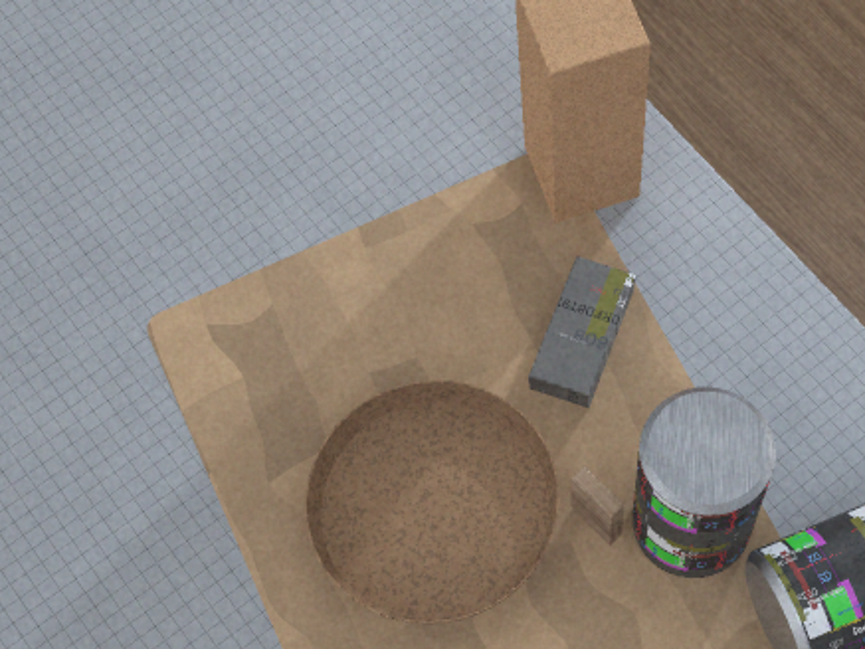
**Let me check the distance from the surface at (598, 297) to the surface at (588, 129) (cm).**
10.0

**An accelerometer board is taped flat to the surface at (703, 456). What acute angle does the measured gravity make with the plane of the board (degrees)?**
90

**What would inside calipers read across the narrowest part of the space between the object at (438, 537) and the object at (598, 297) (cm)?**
2.0

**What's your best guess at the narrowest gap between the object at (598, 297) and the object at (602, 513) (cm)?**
5.3

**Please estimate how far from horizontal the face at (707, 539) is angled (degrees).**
90

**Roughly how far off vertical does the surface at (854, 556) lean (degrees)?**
79

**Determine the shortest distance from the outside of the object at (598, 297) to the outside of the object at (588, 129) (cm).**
3.4

